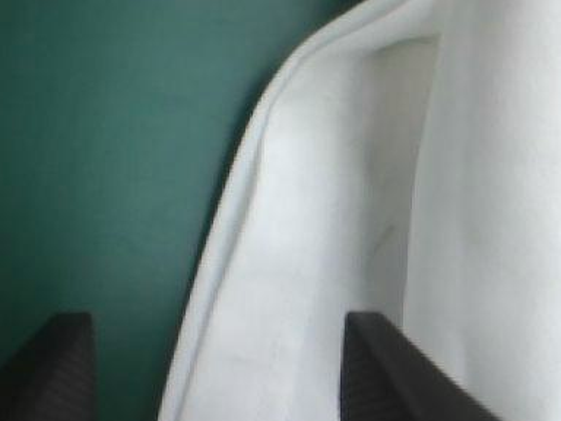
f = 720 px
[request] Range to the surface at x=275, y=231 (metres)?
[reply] 0.165
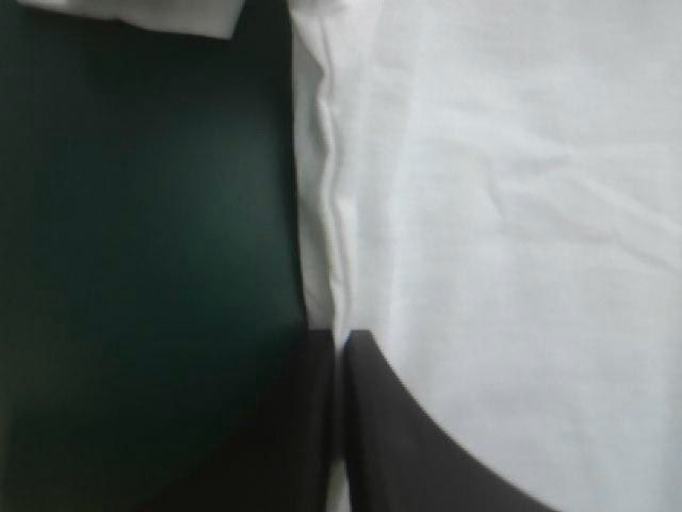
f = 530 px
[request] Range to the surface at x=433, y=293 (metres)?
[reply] 0.128
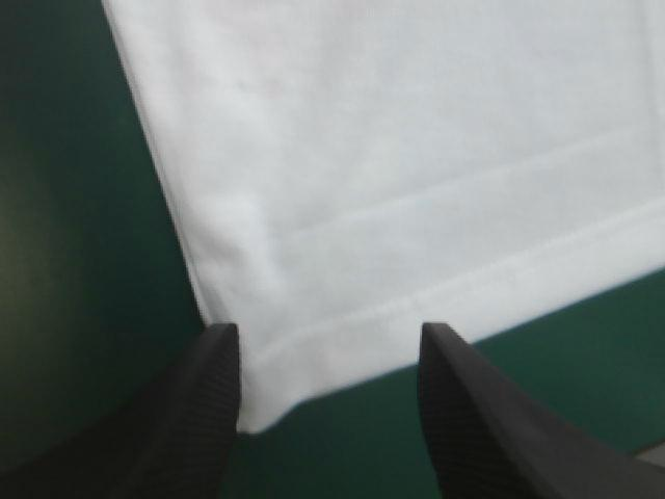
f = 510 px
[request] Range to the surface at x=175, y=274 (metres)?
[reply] 0.149
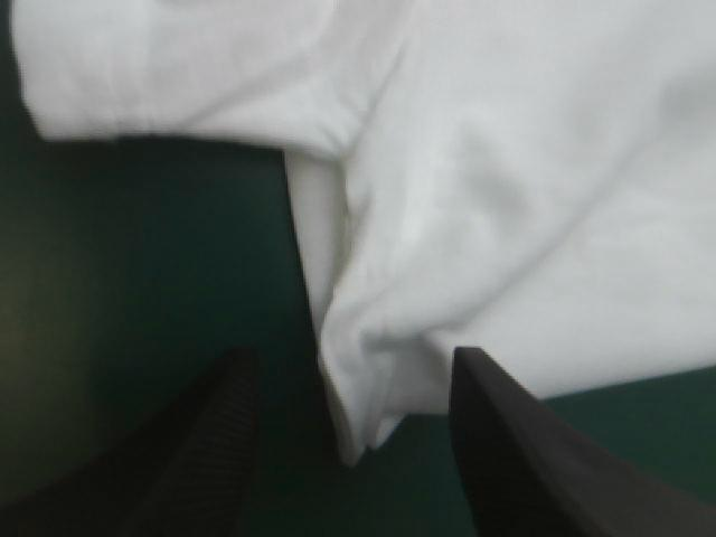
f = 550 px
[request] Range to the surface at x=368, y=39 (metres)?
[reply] 0.129
